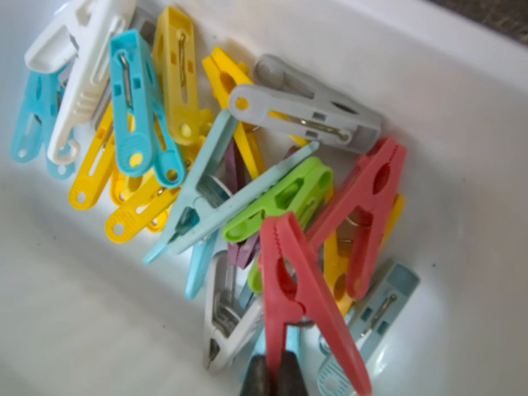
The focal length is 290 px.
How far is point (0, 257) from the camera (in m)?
0.149
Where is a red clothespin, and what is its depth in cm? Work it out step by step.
Pixel: (364, 198)
Opposite edges: (328, 204), (388, 223)
Size in the image = √((388 − 328)² + (223 − 204)²) = 63 px
Actual size ≈ 2.3 cm
Depth = focal length × actual size ÷ size in the image = 290 × 2.3 ÷ 63 = 10.6 cm
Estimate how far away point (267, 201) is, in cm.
10.9
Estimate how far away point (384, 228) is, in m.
0.106
